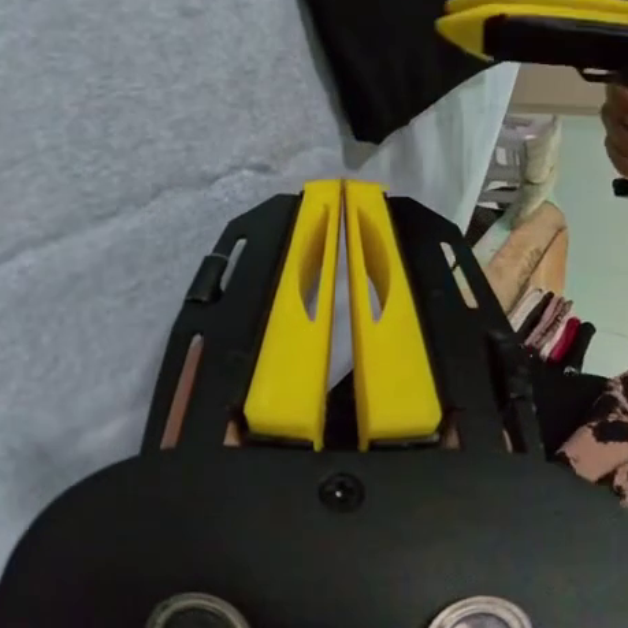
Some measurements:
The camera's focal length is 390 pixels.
**Question:** What's the range from the camera to the spot at pixel (241,84), in cm? Answer in a sentence.
**Answer:** Measured from the camera, the spot at pixel (241,84) is 13.5 centimeters away.

**Question:** Compared with the spot at pixel (556,314), is the spot at pixel (60,116) closer to the camera? Reply YES or NO.
**Answer:** YES.

**Question:** The spot at pixel (81,282) — depth, in cm? Answer in a sentence.
**Answer:** The estimated depth of the spot at pixel (81,282) from the camera is 12.8 centimeters.

**Question:** Between the spot at pixel (60,116) and the spot at pixel (192,196), how far is it, in cm? Reply in plain English.
**Answer:** Straight-line distance, the spot at pixel (192,196) to the spot at pixel (60,116): 5.8 centimeters.

**Question:** How far from the camera would you say the spot at pixel (179,80) is, in cm? Answer in a sentence.
**Answer:** The spot at pixel (179,80) is at a depth of 12.0 centimeters.

**Question:** Check whether the distance from the camera to the spot at pixel (192,196) is below 20 centimeters. Reply YES or NO.
**Answer:** YES.

**Question:** Judging from the image, how far is the spot at pixel (179,80) from the spot at pixel (552,237), in cm? Answer in a sentence.
**Answer:** In the real scene, the spot at pixel (179,80) and the spot at pixel (552,237) are separated by 187.2 centimeters, point to point.

**Question:** From the camera, how far is the spot at pixel (552,237), in cm? Answer in a sentence.
**Answer:** The spot at pixel (552,237) is at a depth of 157.2 centimeters.

